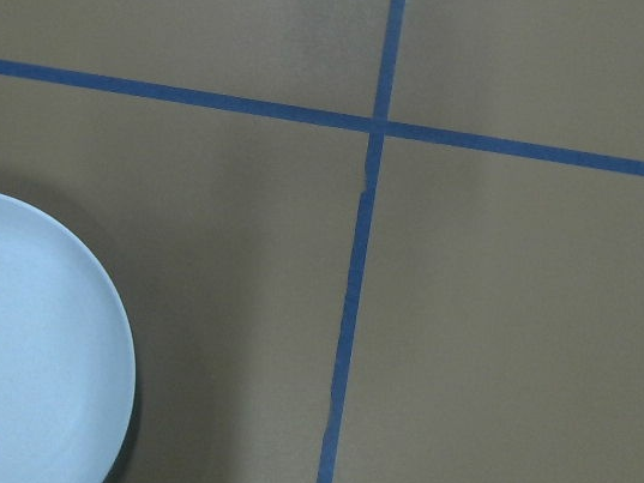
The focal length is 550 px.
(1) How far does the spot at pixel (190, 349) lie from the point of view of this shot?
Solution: 36.3cm
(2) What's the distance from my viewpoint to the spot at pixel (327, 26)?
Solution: 37.3cm
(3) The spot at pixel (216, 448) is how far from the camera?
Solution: 36.2cm
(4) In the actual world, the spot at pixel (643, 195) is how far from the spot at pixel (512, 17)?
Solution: 15.0cm
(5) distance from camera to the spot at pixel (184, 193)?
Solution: 36.6cm
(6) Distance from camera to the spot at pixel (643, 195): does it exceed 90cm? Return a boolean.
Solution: false
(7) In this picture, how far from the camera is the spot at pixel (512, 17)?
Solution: 37.8cm
